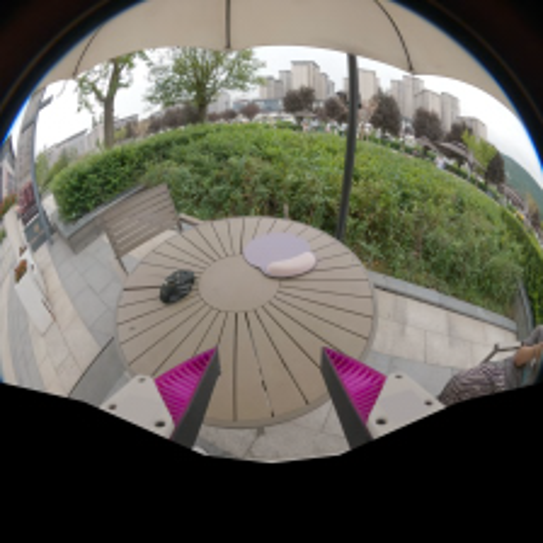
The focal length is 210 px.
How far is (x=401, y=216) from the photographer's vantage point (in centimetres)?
165.5

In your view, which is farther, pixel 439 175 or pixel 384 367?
pixel 439 175

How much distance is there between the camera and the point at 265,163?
6.670 feet

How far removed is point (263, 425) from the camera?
0.324 metres

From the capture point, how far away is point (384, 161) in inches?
63.27

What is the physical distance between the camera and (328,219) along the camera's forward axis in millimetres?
1908

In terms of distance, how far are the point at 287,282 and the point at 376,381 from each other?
523 mm

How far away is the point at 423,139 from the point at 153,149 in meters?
3.786

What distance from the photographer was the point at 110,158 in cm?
217.0

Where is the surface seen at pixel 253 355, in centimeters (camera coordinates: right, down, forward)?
(-4.1, 18.7, 44.4)

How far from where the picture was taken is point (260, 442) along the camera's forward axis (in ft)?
2.710

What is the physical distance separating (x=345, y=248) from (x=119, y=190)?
3535 mm

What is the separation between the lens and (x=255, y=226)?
0.866 m

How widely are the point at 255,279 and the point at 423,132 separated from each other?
6.942ft

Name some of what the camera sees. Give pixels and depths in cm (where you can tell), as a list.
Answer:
- small dark mouse [178, 287]: 55.5 cm
- wooden bench [122, 221]: 98.6 cm
- parasol pole [350, 146]: 90.5 cm
- hedge [364, 183]: 165.9 cm
- round wooden slatted table [243, 328]: 49.8 cm
- patterned trousers [498, 374]

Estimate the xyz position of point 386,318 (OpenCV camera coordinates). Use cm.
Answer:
(89.4, 37.4, 145.2)

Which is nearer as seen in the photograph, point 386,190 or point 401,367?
point 401,367

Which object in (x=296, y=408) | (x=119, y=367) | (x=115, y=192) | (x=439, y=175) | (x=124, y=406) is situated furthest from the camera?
(x=115, y=192)
